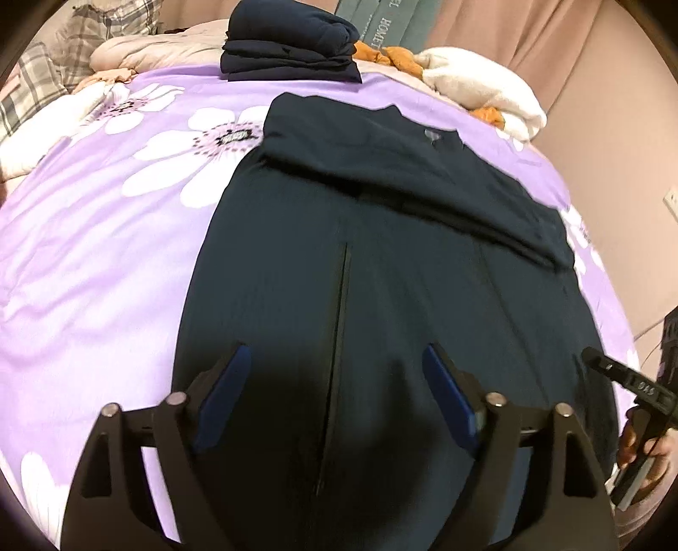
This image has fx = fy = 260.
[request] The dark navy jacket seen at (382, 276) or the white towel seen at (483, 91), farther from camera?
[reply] The white towel.
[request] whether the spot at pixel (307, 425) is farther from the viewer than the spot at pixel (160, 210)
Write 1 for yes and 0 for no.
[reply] 0
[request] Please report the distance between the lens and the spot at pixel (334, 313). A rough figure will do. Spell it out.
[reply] Fifteen centimetres.
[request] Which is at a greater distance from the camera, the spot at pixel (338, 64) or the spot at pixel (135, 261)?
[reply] The spot at pixel (338, 64).
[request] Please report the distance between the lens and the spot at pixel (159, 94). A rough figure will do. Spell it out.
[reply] Thirty-one centimetres.
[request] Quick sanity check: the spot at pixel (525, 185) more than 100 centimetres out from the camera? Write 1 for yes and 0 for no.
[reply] 0
